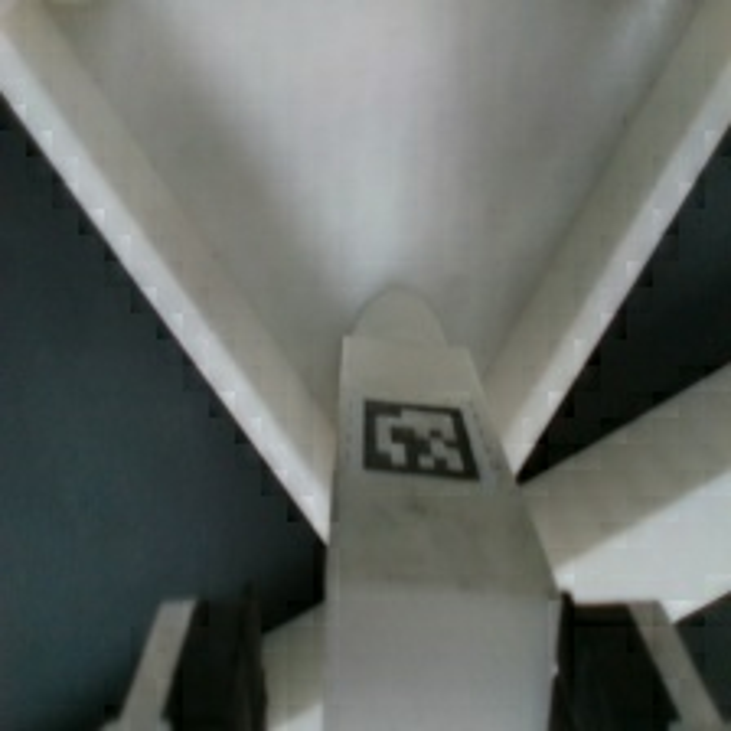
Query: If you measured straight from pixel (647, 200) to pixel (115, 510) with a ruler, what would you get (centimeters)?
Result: About 16.0 centimeters, straight-line.
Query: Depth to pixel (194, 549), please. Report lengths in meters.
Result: Somewhere near 0.168 meters.
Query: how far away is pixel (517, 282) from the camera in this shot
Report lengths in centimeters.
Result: About 15.0 centimeters.
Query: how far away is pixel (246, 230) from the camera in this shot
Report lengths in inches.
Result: Depth: 5.8 inches.
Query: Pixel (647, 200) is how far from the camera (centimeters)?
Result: It's about 12.2 centimeters away.
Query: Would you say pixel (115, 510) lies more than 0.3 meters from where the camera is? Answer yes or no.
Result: no
